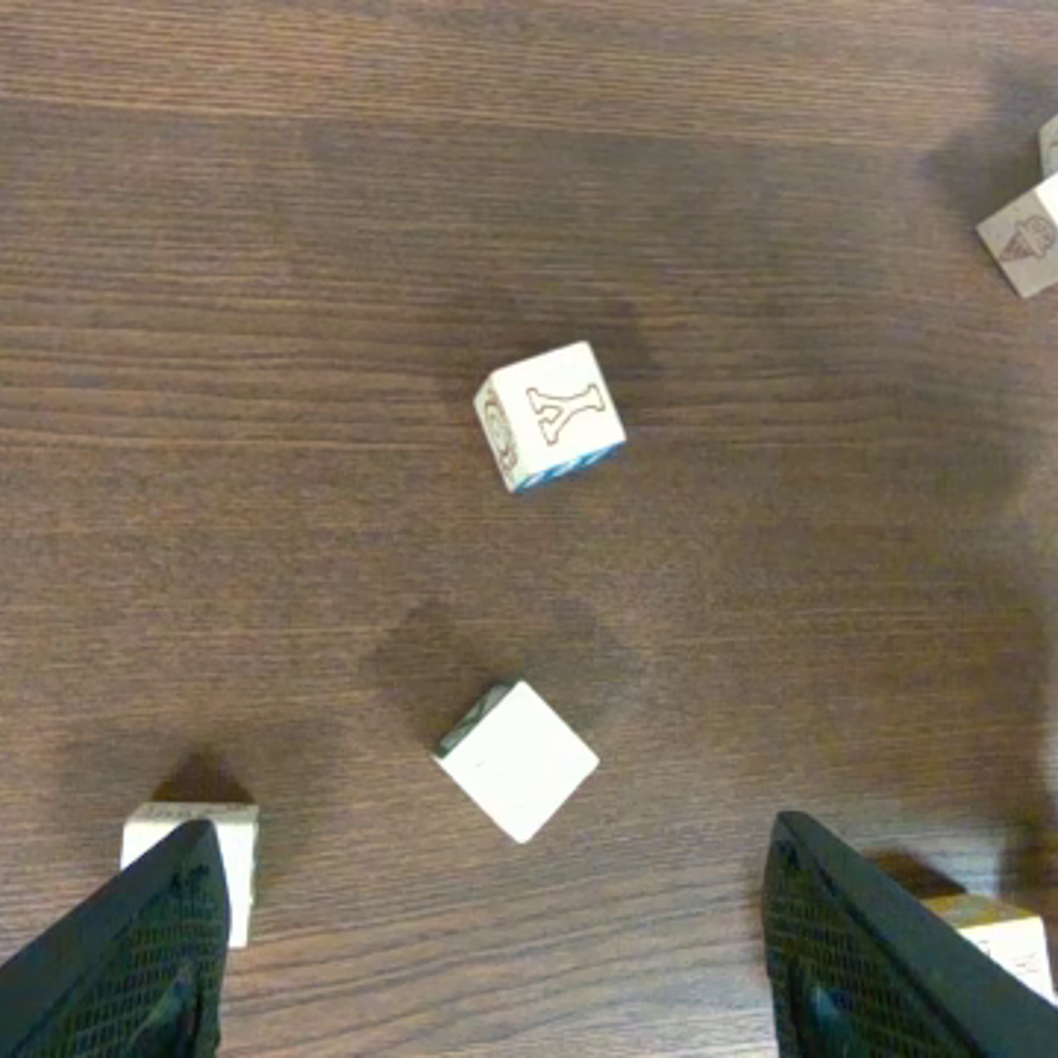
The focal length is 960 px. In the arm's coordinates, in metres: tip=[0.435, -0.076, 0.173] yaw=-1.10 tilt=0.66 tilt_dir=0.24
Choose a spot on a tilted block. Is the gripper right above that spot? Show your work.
Tilted block: pixel (515, 756)
Where the gripper would land: (384, 762)
Gap right in the image ≈ 0.032 m
Gap up in the image ≈ 0.003 m
Image right, in the arm's axes = (cos(yaw), sin(yaw)) = (cos(-1.10), sin(-1.10)) = (0.454, -0.891)
Image up, in the arm's axes = (-sin(yaw), cos(yaw)) = (0.891, 0.454)
Move = gap right × image right + gap up × image up = 0.032 × (0.454, -0.891) + 0.003 × (0.891, 0.454) = (0.017, -0.027) m
Goal = tip + move = (0.435, -0.076) + (0.017, -0.027) = (0.452, -0.103) m
Distance to move = √(0.017² + (-0.027)²) = 0.032 m
Lined up (within 0.02 m)? 0.032 ≥ 0.02, so no
